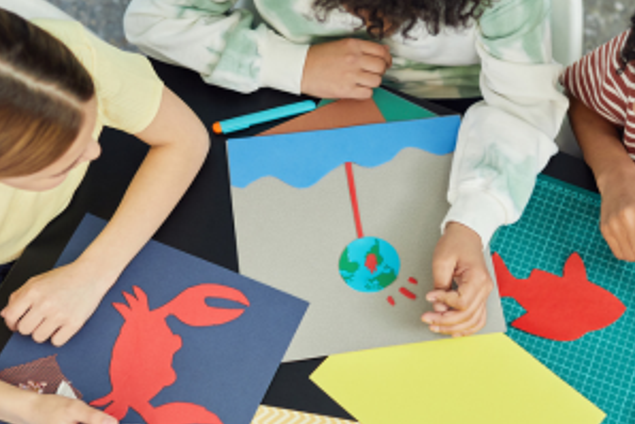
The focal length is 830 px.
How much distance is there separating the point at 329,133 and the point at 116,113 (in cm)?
24

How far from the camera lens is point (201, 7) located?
1.06m

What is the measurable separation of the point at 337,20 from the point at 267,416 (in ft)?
1.62

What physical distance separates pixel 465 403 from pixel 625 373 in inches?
6.9

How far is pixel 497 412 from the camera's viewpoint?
834 millimetres

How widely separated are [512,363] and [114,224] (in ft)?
1.48

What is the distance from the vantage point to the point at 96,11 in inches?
72.9

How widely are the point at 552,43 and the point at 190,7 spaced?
0.49m

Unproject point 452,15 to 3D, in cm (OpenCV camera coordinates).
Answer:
(14, -20, 84)

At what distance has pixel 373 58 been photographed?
3.38 feet

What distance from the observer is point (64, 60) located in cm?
82

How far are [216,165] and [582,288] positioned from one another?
44 cm

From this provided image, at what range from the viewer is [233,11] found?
1116mm

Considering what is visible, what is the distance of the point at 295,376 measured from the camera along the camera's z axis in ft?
2.82

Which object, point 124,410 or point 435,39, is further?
point 435,39

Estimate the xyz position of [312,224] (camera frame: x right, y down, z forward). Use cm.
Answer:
(0, 1, 93)

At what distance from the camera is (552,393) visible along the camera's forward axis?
2.75 feet

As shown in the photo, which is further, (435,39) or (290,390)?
(435,39)

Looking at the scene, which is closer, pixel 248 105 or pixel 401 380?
pixel 401 380

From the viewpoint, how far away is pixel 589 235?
3.07 feet

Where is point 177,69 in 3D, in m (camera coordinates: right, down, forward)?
(-0.17, -0.18, 1.04)
